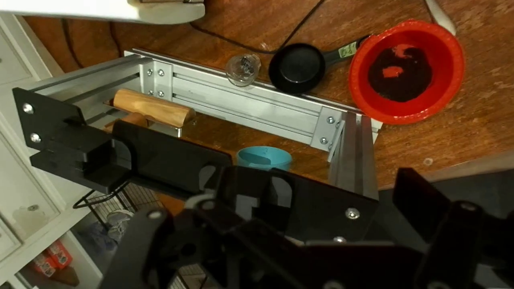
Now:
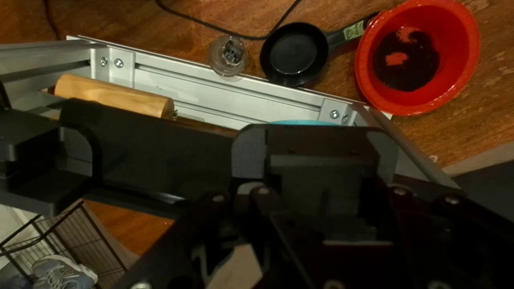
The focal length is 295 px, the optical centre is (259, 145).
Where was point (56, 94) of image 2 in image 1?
[114, 104]
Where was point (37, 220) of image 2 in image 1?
hidden
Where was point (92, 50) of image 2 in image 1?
[141, 65]
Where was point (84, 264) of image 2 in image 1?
hidden
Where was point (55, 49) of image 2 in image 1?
[114, 69]
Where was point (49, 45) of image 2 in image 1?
[110, 65]
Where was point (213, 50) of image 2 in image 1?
[232, 64]
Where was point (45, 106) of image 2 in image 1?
[105, 112]
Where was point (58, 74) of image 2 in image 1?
[117, 87]
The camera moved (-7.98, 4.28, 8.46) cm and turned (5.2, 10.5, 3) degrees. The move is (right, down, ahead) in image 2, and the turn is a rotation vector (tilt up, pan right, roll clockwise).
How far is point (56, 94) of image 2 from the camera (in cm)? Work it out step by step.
Match in image 1: (114, 104)
Lens distortion: small
Corrected for the turn = (114, 104) rotated by (-5.2, -10.5, -3) degrees = (39, 138)
Shift in y = 138 - 94 = 44 px
Pixels from centre = 138 - 145 = -7 px
Depth = (focal length · move down - pixels from centre · move ahead) / shift = (295 · 4.28 - (-7) · 8.46) / 44 = (1262.6 - (-59.22)) / 44 = 1321.82 / 44 = 30.0 cm
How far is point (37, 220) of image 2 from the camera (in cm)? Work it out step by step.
Match in image 1: hidden, so can't triangulate
Depth by eye ≈ 144.2 cm
